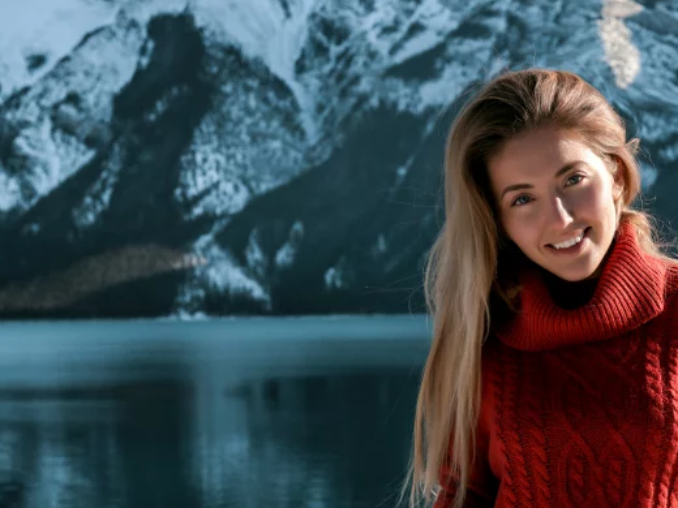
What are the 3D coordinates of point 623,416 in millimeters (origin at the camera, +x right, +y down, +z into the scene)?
(746, 425, 3692)

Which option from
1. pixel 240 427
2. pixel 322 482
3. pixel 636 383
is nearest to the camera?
pixel 636 383

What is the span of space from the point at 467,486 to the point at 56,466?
59.1m

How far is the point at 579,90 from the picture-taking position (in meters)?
4.01

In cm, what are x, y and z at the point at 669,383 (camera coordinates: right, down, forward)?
(87, 34, 369)

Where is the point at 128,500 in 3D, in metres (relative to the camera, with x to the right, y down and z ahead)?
(-7.30, 8.66, 50.96)

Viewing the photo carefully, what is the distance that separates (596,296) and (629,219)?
0.33 meters

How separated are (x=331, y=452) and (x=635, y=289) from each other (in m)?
60.1

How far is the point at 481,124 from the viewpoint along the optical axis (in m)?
4.02

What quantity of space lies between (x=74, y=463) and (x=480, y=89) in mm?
60436

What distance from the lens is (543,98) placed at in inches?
157

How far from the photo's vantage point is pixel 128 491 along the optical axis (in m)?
53.3

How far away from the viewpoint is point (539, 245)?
3.90 metres

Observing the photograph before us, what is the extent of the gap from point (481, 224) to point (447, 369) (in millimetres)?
418

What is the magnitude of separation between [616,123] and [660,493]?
3.43 ft

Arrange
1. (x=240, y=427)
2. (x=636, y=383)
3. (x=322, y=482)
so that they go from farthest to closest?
(x=240, y=427)
(x=322, y=482)
(x=636, y=383)

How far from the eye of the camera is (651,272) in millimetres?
3856

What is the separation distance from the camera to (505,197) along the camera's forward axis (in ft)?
13.0

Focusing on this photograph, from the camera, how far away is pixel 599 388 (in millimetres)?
3751

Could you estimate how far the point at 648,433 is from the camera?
3.68 m

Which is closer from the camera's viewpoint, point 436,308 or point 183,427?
point 436,308

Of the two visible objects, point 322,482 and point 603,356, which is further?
point 322,482
